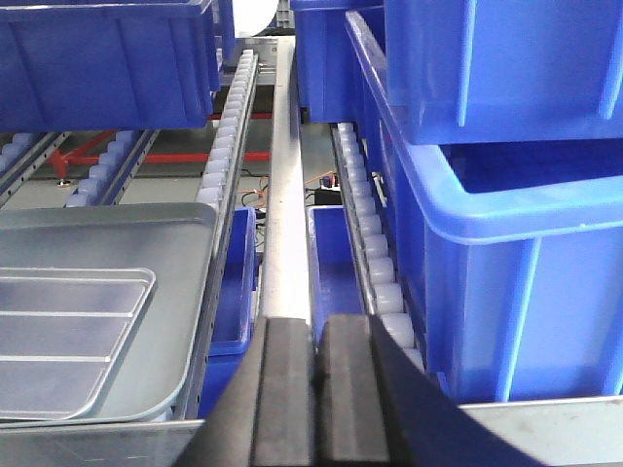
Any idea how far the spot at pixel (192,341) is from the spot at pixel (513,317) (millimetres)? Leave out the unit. 220
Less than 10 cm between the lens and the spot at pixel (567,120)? No.
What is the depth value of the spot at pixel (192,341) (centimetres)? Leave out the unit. 35.1
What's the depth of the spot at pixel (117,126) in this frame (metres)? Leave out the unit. 0.693
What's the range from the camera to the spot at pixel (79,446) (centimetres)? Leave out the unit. 28.8
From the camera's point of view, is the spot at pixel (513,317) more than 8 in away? Yes.
